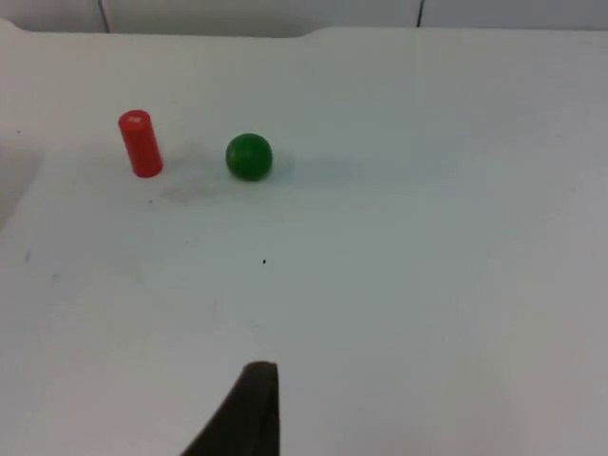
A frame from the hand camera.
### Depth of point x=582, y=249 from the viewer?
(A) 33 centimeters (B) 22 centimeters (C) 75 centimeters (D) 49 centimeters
(D)

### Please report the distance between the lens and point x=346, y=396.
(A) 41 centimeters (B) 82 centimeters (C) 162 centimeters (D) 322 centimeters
(A)

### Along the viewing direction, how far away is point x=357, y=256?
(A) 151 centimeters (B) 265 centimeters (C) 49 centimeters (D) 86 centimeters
(C)

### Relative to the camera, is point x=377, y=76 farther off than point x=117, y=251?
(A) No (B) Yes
(B)

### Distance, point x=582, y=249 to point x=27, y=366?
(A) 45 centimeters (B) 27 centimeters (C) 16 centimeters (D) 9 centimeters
(A)

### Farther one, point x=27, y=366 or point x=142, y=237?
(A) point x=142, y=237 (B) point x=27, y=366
(A)

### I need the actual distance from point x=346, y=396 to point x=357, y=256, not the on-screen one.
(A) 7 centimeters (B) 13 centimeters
(B)

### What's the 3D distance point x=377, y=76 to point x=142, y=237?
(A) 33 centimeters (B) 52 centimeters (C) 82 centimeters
(A)

